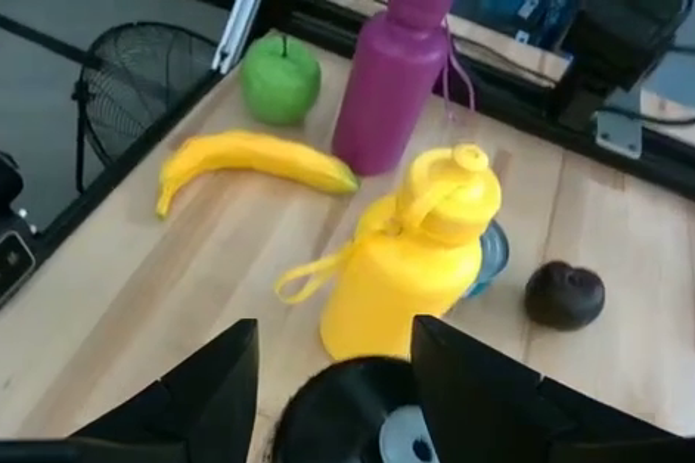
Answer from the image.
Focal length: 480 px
Prompt: is the green apple over 3 cm wide
Format: JSON
Response: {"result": true}

